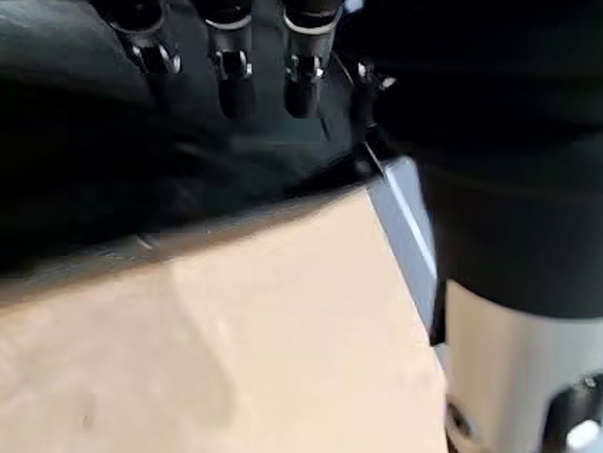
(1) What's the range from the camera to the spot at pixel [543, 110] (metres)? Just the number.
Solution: 0.052
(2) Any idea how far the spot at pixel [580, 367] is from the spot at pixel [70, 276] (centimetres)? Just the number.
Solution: 11.4
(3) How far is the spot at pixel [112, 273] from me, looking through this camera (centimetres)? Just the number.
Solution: 12.1
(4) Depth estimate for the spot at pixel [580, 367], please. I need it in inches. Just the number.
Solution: 2.8
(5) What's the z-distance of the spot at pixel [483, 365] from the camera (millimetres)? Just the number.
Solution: 73
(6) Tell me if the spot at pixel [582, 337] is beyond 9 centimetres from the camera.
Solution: no
